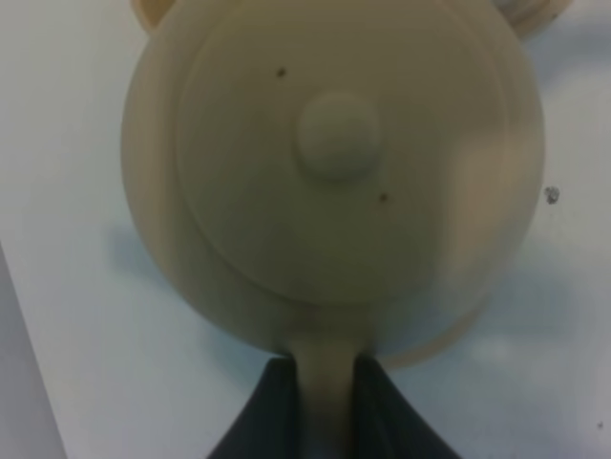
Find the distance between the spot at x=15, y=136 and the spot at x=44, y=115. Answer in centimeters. 3.3 centimeters
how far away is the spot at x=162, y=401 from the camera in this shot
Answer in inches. 13.1 inches
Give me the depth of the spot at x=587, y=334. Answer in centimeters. 20.1 centimeters
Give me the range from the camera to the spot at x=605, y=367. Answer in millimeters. 201 millimeters
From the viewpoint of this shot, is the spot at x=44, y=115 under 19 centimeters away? No
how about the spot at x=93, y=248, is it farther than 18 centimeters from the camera Yes
